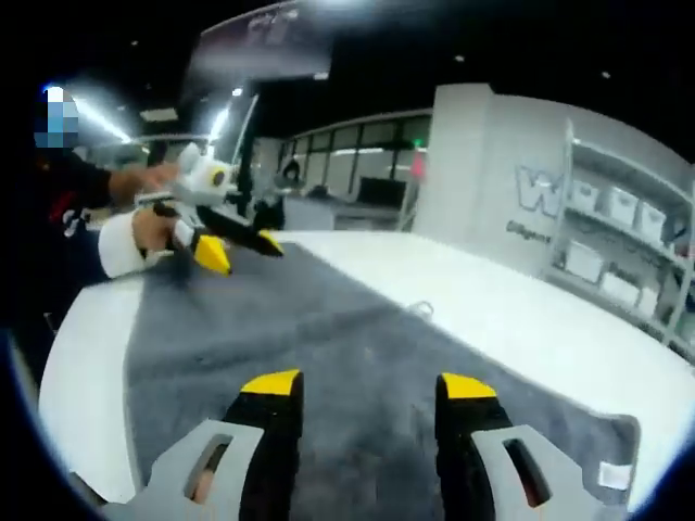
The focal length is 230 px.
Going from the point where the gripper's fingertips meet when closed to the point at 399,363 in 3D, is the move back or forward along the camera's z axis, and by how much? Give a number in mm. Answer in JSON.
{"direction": "forward", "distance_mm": 86}

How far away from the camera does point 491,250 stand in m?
2.321

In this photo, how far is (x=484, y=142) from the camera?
6.681 feet

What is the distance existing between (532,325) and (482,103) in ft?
8.998

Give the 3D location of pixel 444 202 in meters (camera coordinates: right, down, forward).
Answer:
(0.955, -0.782, 2.472)

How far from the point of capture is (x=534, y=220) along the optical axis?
1.918 meters

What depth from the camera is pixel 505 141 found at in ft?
6.384

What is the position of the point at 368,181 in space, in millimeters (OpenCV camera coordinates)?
(112, -1483, 3683)

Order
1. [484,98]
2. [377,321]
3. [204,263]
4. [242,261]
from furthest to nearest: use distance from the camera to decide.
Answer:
[484,98]
[242,261]
[377,321]
[204,263]

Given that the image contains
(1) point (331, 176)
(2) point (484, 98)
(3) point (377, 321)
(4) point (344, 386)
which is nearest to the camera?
(4) point (344, 386)

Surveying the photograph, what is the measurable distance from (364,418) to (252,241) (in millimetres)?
258

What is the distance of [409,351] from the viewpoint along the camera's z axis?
0.772 ft

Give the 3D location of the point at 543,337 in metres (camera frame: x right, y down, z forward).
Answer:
(0.310, 0.115, 0.292)

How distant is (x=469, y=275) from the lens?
22.48 inches

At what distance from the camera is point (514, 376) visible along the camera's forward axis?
0.200 meters

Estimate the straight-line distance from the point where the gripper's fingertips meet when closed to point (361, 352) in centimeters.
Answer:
10.0

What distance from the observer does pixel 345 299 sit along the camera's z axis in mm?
331

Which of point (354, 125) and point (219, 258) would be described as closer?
point (219, 258)

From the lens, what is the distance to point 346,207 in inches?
87.85

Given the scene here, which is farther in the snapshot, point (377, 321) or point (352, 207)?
point (352, 207)

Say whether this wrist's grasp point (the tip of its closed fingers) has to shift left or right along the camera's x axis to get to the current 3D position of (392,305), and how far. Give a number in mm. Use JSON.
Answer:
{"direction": "right", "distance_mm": 33}

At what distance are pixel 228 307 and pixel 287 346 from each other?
0.102 m

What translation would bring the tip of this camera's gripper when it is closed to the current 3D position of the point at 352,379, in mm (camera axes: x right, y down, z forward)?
(-20, 40, 58)

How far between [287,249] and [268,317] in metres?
0.293

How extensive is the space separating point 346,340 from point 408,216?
2669 millimetres

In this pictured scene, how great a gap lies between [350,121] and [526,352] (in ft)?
15.920

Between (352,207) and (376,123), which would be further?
(376,123)
